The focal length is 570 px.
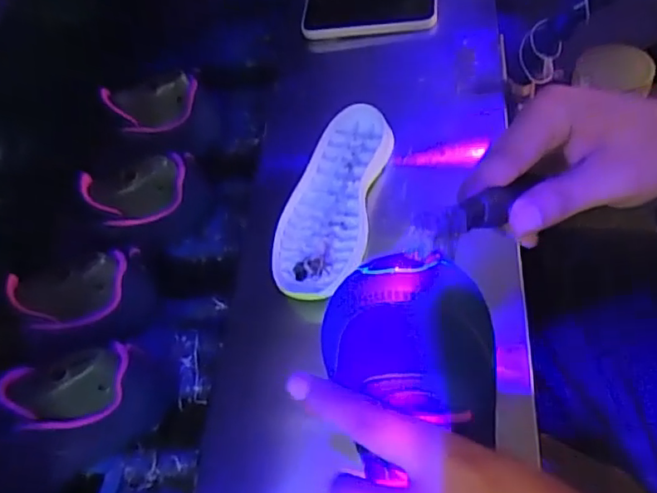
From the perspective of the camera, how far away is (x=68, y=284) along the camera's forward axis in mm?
490

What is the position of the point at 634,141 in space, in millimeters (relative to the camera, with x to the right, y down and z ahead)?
(160, -55, 287)

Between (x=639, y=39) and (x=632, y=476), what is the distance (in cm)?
54.0

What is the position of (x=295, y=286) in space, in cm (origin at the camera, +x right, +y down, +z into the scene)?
(-2.7, 3.3, 46.6)

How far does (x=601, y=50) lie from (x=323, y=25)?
11.86 inches

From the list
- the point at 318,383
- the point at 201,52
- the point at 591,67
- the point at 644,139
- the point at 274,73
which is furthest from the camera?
the point at 201,52

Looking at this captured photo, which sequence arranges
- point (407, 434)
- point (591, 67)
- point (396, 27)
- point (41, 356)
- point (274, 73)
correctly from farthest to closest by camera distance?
point (274, 73)
point (396, 27)
point (591, 67)
point (41, 356)
point (407, 434)

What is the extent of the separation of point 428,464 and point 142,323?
36.1 centimetres

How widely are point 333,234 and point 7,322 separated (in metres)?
0.273

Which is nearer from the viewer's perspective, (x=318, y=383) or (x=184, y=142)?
(x=318, y=383)

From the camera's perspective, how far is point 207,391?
1.659 feet

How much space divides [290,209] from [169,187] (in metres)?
0.122

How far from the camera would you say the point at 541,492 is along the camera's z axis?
0.675ft

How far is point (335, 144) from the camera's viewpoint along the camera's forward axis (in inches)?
21.56

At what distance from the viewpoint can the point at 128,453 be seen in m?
0.481

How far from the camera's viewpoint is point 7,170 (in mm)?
719

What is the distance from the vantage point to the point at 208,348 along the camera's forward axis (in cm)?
52.1

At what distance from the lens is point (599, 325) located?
502 mm

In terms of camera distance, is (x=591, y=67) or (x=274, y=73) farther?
(x=274, y=73)

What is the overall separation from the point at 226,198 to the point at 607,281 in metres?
0.405

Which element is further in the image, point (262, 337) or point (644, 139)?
point (262, 337)

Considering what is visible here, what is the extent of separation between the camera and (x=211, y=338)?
52.8 cm

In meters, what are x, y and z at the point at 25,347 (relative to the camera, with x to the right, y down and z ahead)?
(-0.243, 0.081, 0.469)
